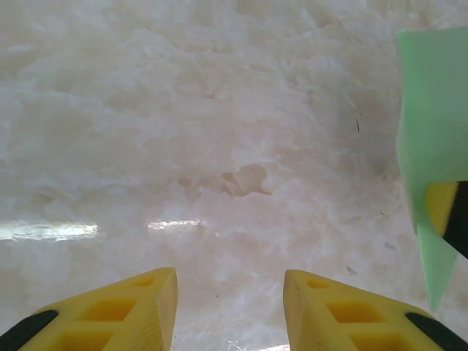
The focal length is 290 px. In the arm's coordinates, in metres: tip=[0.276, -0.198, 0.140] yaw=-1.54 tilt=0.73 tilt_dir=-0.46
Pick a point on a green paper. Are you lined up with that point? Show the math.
Green paper: at (433, 131)
Spot straight below the gripper: (163, 252)
Gap right in the image ≈ 0.166 m
Gap up in the image ≈ 0.084 m
Image right, in the arm's axes = (cos(yaw), sin(yaw)) = (cos(-1.54), sin(-1.54)) = (0.031, -1.000)
Image up, in the arm's axes = (-sin(yaw), cos(yaw)) = (1.000, 0.031)
Move = gap right × image right + gap up × image up = 0.166 × (0.031, -1.000) + 0.084 × (1.000, 0.031) = (0.089, -0.163) m
Goal = tip + move = (0.276, -0.198) + (0.089, -0.163) = (0.365, -0.361) m
Distance to move = √(0.089² + (-0.163)²) = 0.186 m
Lined up (within 0.02 m)? 0.186 ≥ 0.02, so no
